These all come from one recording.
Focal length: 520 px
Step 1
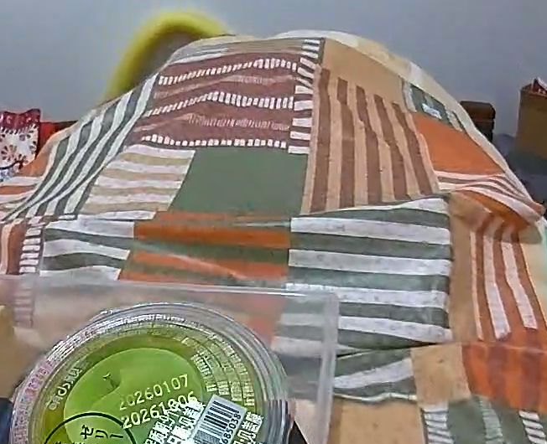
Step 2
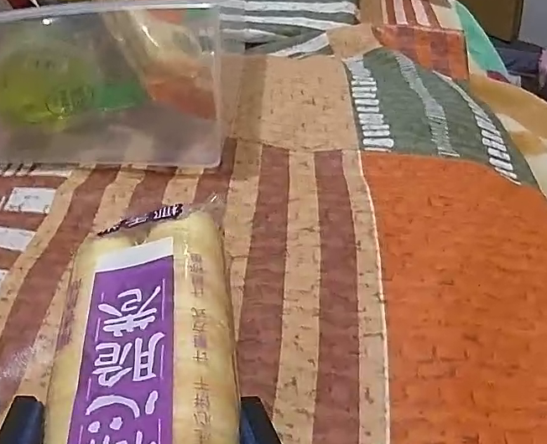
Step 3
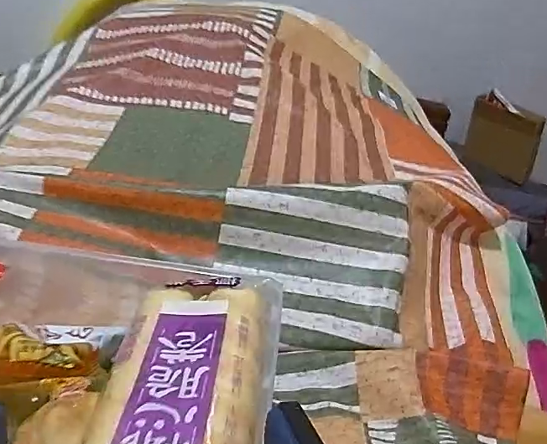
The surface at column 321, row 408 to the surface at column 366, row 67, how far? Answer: 53 centimeters or so.
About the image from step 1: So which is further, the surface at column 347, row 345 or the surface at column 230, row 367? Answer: It's the surface at column 347, row 345.
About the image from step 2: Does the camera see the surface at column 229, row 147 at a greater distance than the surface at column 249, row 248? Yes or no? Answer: Yes
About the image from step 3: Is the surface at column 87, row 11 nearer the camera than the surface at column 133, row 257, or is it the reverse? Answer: The surface at column 133, row 257 sits closer.
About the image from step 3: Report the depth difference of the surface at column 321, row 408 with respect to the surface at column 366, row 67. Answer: Just about -42 centimeters.
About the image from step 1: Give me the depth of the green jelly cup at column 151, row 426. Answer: 9 centimeters, roughly.
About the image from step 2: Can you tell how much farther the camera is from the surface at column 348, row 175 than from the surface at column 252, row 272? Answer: Close to 5 centimeters.
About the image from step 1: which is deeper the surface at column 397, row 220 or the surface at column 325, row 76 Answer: The more distant is the surface at column 325, row 76.
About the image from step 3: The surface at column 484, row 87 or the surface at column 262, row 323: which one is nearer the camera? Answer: The surface at column 262, row 323, by the look of it.
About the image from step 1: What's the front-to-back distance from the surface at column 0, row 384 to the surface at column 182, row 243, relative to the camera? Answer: 12 centimeters farther.
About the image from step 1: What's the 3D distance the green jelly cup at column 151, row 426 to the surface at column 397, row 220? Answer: About 31 centimeters.
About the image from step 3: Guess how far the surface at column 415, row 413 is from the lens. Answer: Somewhere near 24 centimeters.
